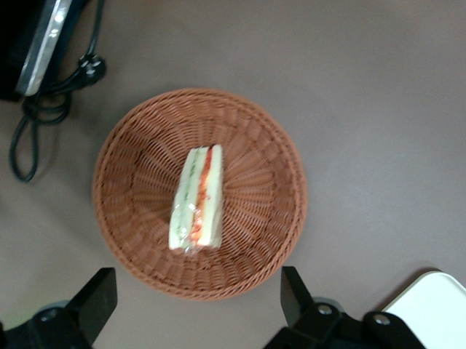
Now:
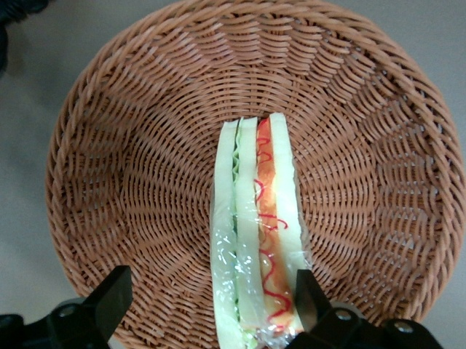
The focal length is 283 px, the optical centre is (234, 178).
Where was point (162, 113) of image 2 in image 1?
[158, 142]
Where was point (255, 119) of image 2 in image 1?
[207, 148]
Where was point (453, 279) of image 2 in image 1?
[321, 241]
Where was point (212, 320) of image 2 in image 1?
[182, 264]
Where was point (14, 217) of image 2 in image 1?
[62, 201]
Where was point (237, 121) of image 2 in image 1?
[197, 149]
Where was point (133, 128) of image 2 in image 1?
[141, 150]
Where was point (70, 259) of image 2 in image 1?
[103, 222]
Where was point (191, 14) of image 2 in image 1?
[175, 98]
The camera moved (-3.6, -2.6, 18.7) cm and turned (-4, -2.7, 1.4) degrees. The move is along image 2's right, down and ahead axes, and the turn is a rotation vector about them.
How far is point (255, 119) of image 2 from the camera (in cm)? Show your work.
In image 1: (207, 148)
Lens distortion: small
Corrected for the turn = (207, 148) rotated by (4, 2.7, -1.4) degrees = (219, 128)
Parallax in x = 219 - 255 = -36 px
Pixels from centre = 219 - 234 = -15 px
Depth = (focal length * move right - pixels from centre * move ahead) / parallax = (283 * (-3.6) - (-15) * 18.7) / (-36) = (-1018.8 - (-280.5)) / (-36) = -738.3 / (-36) = 20.5 cm
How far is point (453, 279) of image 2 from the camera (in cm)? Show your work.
In image 1: (321, 241)
Lens distortion: small
Corrected for the turn = (321, 241) rotated by (4, 2.7, -1.4) degrees = (336, 219)
Parallax in x = 336 - 453 = -117 px
Pixels from centre = 336 - 234 = 102 px
Depth = (focal length * move right - pixels from centre * move ahead) / parallax = (283 * (-3.6) - 102 * 18.7) / (-117) = (-1018.8 - 1907.4) / (-117) = -2926.2 / (-117) = 25.0 cm
